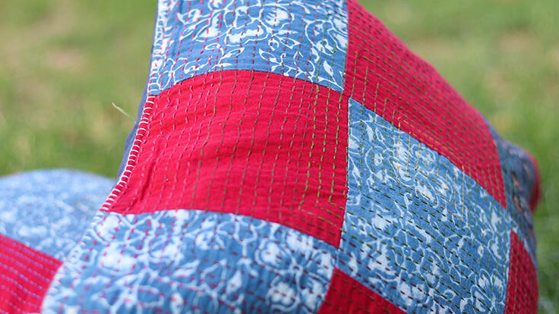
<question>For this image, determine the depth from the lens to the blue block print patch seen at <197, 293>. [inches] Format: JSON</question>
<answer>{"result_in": 28.8}</answer>
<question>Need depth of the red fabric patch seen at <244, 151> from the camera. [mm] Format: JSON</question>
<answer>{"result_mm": 805}</answer>
